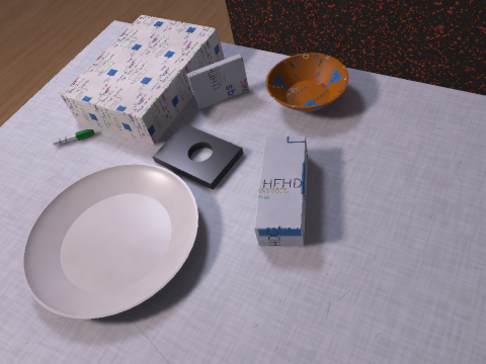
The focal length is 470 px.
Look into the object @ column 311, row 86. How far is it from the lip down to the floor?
24 mm

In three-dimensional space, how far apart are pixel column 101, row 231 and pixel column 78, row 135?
148 mm

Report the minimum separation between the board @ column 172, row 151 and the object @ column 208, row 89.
33 mm

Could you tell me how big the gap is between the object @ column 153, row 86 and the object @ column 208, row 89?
14 mm

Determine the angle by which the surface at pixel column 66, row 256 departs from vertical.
90 degrees

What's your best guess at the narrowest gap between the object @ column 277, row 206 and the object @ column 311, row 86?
44 mm

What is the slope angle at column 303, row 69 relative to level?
50 degrees

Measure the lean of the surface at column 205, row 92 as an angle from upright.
0 degrees

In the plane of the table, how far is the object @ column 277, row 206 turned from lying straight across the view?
83 degrees

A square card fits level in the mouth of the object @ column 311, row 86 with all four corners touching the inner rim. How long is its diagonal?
91 mm

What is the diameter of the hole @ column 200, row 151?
29 mm

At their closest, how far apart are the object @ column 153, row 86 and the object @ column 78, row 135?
8 mm

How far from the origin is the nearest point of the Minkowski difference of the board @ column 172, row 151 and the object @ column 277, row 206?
30 mm

